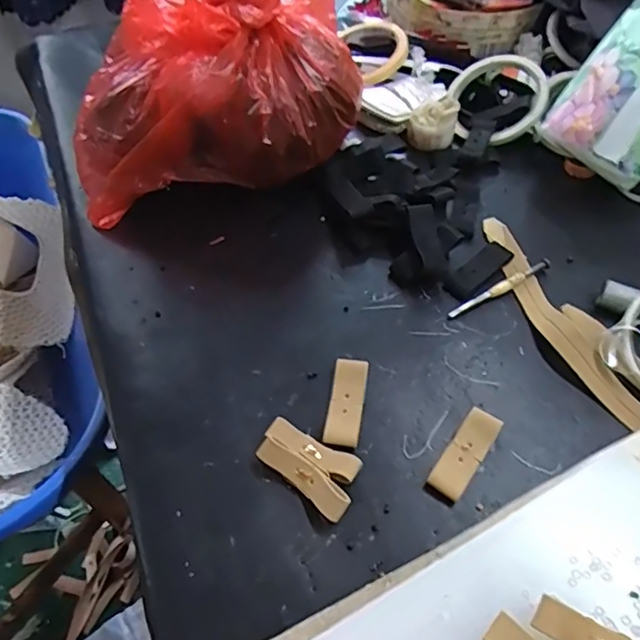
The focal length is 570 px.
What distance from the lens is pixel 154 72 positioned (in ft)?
1.356

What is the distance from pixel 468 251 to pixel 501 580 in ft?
0.817

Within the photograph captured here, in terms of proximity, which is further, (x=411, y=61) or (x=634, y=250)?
(x=411, y=61)

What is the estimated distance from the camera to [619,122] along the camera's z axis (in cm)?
41.8

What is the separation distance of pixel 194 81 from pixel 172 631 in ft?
1.086

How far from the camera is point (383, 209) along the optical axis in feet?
1.464

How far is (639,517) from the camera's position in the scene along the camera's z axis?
28.2 cm

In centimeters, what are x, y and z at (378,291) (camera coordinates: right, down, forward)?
(4.4, -2.2, 42.9)

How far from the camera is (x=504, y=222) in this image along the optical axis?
1.544 ft

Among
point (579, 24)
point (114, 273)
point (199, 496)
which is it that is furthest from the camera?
point (579, 24)

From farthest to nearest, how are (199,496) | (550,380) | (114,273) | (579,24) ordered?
(579,24)
(114,273)
(550,380)
(199,496)

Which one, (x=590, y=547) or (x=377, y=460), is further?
(x=377, y=460)

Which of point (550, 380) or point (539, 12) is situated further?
point (539, 12)

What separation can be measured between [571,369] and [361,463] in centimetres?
16.4

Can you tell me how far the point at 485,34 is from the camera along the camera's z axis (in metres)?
0.583

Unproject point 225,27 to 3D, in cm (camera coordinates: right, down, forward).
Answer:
(-6.3, -19.7, 38.3)

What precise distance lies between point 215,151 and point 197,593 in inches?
12.89

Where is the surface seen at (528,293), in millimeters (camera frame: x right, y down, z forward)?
(155, -20, 422)

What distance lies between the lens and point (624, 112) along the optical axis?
414 mm

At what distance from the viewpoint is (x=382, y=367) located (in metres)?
0.389

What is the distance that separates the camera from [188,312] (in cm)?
41.7

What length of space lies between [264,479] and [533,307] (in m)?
0.228

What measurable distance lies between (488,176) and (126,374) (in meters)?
0.350
